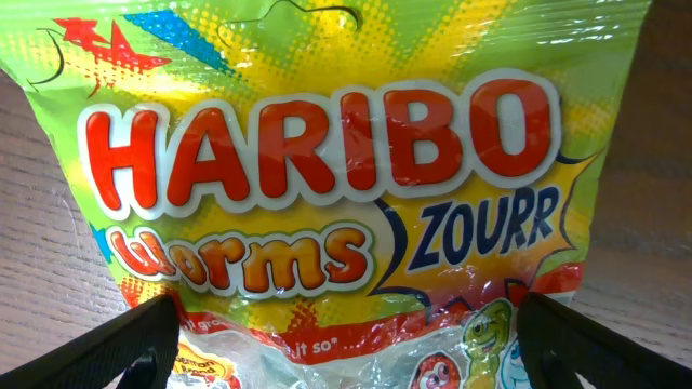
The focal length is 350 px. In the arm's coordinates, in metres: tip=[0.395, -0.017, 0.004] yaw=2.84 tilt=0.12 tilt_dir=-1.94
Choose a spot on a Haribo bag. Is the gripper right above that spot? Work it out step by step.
Haribo bag: at (330, 152)
Where the gripper would land: (342, 321)
Error right in the picture: about -0.003 m
Error up in the picture: about 0.048 m
Picture right, in the arm's axes = (cos(yaw), sin(yaw)) = (cos(2.84), sin(2.84)) = (-0.955, 0.297)
Picture up, in the arm's axes = (-sin(yaw), cos(yaw)) = (-0.297, -0.955)
Move = error right * picture right + error up * picture up = -0.003 * (-0.955, 0.297) + 0.048 * (-0.297, -0.955) = (-0.011, -0.047) m
Target = tip + move = (0.395, -0.017) + (-0.011, -0.047) = (0.384, -0.064) m
Distance to move = sqrt((-0.011)^2 + (-0.047)^2) = 0.048 m
Lined up (within 0.02 m)? 0.048 >= 0.02, so no
